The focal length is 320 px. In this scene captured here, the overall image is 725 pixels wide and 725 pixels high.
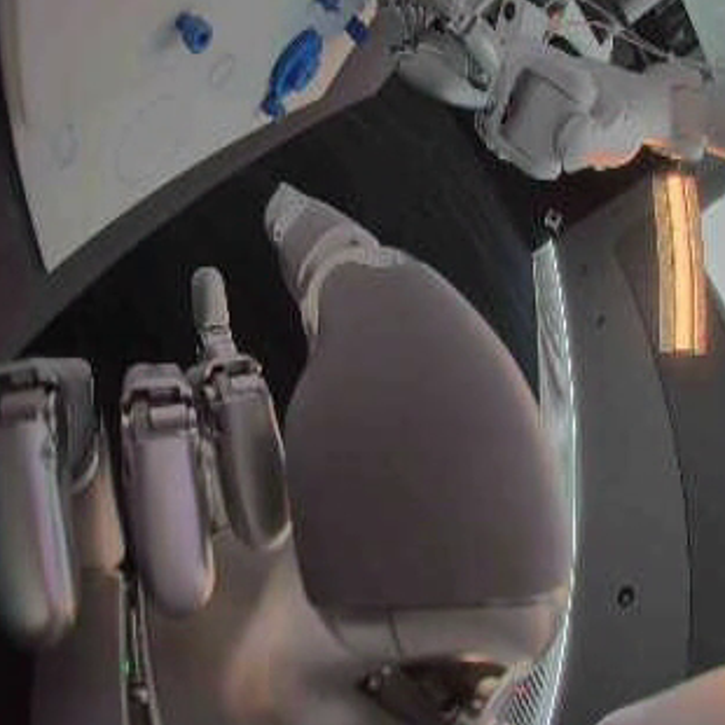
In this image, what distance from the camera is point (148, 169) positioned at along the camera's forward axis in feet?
0.555

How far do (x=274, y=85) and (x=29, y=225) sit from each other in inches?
8.69

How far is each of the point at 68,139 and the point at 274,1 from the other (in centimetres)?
14.9

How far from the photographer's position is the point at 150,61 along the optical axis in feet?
0.331

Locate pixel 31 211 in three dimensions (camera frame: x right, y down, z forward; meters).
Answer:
(-0.164, -0.060, 0.091)

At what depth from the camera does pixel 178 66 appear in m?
0.122

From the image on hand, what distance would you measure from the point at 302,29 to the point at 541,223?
10.152 ft

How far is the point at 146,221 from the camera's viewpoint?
0.745 feet

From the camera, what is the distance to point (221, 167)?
292 millimetres

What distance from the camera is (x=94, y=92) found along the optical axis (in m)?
0.082

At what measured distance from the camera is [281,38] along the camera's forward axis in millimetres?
190

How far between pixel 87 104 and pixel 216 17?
0.081 m

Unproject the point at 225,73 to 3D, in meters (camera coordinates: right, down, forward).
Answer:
(-0.089, -0.163, 0.167)

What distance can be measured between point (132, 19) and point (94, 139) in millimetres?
60

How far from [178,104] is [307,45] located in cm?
13.1

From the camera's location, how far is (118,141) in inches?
4.81

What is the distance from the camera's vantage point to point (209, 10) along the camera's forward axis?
0.107 m

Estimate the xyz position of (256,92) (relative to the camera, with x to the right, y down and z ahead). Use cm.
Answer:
(-8.7, -19.2, 22.4)
